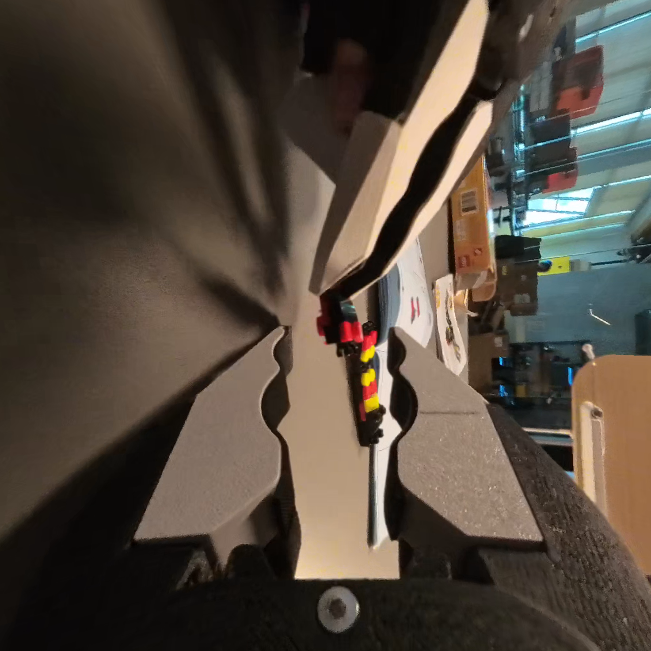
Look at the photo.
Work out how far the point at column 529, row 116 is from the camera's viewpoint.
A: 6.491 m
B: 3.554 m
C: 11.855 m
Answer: B
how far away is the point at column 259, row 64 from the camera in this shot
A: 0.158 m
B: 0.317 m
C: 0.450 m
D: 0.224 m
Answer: A
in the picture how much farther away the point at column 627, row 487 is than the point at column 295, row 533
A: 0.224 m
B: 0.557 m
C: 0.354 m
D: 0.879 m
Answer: A
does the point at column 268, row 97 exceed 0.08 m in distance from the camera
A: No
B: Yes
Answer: B
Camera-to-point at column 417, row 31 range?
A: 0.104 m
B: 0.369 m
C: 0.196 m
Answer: A
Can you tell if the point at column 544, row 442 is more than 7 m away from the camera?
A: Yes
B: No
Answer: B
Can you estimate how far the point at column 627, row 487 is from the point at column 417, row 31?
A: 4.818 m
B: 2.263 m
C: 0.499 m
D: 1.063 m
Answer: C
